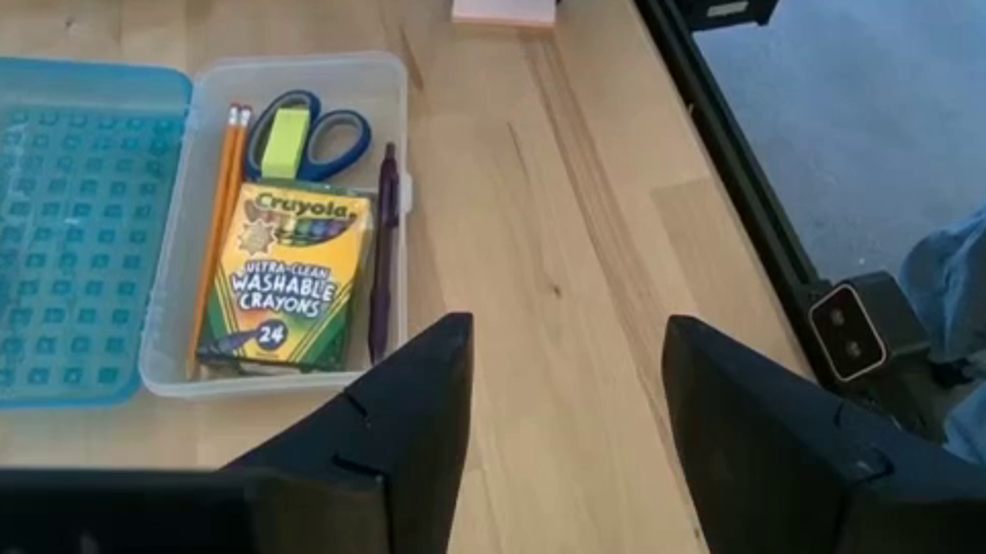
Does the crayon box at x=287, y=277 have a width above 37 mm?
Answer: yes
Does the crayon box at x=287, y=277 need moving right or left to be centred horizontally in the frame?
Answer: right
